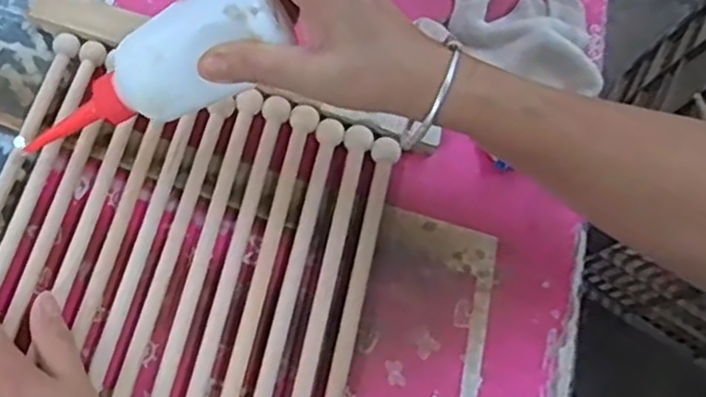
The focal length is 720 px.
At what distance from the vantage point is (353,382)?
44.9 centimetres

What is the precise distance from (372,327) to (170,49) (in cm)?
21.2

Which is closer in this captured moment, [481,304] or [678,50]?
[481,304]

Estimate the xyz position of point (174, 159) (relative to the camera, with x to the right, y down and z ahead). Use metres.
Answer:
(-0.119, -0.025, 0.461)

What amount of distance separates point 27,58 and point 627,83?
1.112 metres

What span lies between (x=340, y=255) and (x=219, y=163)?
0.320 feet

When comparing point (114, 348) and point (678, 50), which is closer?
point (114, 348)

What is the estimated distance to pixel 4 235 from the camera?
424 mm

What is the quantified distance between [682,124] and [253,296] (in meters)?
0.253

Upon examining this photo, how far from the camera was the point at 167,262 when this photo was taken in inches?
17.48

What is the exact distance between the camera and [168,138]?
0.466m

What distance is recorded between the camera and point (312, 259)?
467 mm

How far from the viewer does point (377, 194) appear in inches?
19.16

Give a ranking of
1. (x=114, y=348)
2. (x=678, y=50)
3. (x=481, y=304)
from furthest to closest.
1. (x=678, y=50)
2. (x=481, y=304)
3. (x=114, y=348)

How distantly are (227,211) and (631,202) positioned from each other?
0.226 metres

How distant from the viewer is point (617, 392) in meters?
1.183

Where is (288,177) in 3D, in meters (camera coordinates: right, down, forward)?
(-0.045, -0.014, 0.478)

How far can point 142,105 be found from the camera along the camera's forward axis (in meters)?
0.391

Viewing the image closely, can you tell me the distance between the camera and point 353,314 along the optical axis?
462 millimetres

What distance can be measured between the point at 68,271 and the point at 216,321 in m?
0.096

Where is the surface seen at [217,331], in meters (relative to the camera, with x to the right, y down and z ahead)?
(-0.084, 0.081, 0.439)

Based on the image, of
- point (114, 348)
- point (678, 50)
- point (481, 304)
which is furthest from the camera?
point (678, 50)
